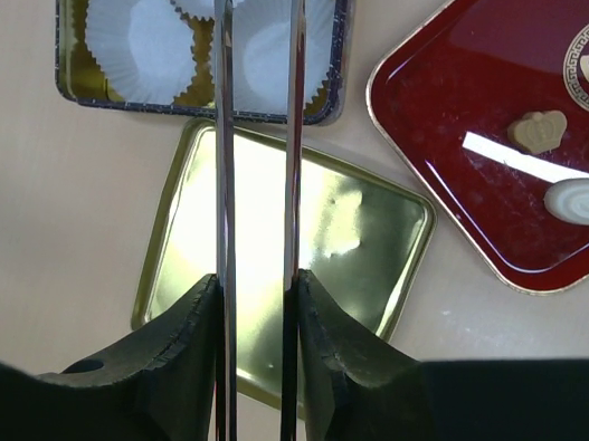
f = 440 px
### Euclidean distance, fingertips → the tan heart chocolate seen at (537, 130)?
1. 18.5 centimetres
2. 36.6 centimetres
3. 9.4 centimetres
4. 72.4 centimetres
1

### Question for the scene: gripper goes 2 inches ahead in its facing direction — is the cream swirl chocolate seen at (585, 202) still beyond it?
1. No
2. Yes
2

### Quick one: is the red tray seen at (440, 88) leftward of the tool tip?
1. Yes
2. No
2

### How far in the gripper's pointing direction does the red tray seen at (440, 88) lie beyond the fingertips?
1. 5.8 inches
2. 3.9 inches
1

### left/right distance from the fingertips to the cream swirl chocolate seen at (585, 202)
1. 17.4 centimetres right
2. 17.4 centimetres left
1

